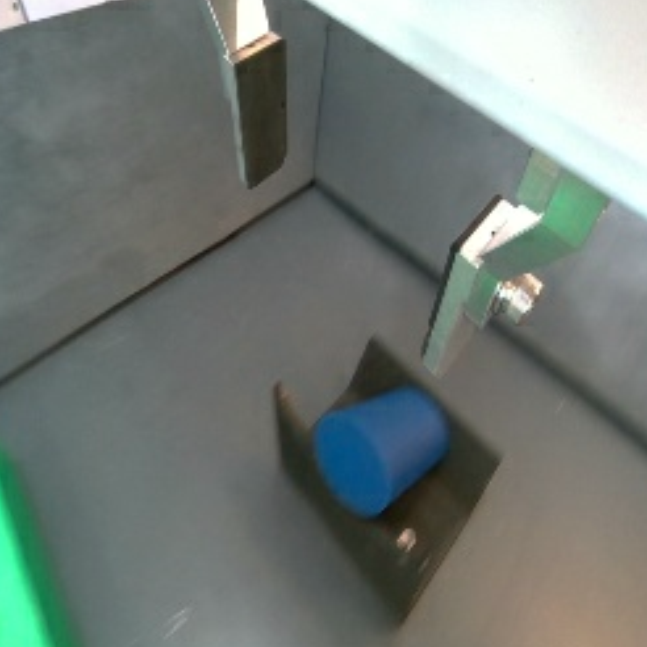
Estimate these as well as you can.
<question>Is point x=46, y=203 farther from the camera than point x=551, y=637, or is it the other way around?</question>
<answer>point x=46, y=203</answer>
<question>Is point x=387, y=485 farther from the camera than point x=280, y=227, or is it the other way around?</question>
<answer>point x=280, y=227</answer>
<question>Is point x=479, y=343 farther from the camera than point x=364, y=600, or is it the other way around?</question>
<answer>point x=479, y=343</answer>
